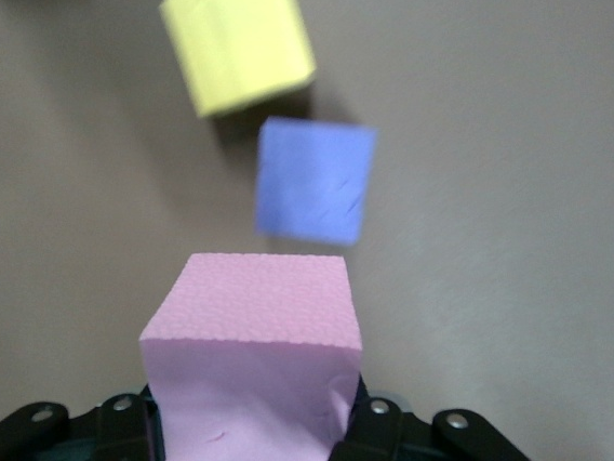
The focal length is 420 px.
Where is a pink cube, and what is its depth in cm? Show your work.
Location: (251, 343)
Edges: (145, 365), (359, 365)
Span in the image = 359 − 145 = 214 px
Real span ≈ 6.1 cm
Depth = focal length × real span / span in the image = 420 × 6.1 / 214 = 12.0 cm
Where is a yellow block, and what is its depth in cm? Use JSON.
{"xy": [235, 23], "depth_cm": 20.4}
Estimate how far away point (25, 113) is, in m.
0.286
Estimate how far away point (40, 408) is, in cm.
10.7
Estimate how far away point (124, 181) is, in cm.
29.4
